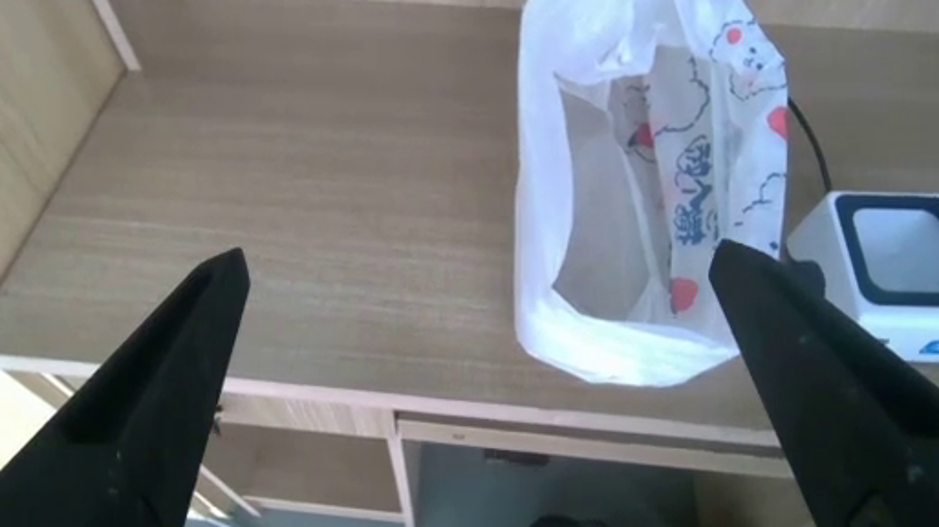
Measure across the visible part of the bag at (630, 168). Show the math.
Actual size ≈ 17.7 cm
Endpoints: (520, 168), (784, 168)
Size in the image = 784 − 520 = 264 px
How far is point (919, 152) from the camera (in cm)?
55.3
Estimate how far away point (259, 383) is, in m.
0.432
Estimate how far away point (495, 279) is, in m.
0.476
